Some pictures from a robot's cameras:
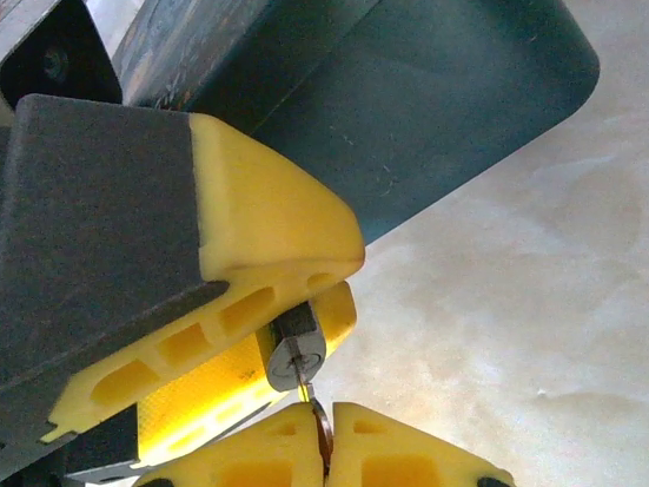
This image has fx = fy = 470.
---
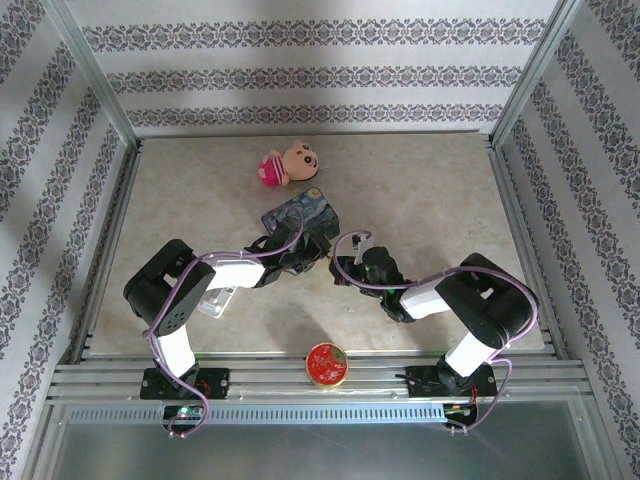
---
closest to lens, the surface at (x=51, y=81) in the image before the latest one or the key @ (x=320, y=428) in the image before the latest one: key @ (x=320, y=428) in the image before the latest one
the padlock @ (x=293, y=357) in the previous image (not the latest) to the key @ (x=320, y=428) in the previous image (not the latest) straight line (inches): 1
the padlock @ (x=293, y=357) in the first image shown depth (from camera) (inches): 4
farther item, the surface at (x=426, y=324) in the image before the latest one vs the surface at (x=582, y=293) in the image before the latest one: surface at (x=426, y=324) in the image before the latest one
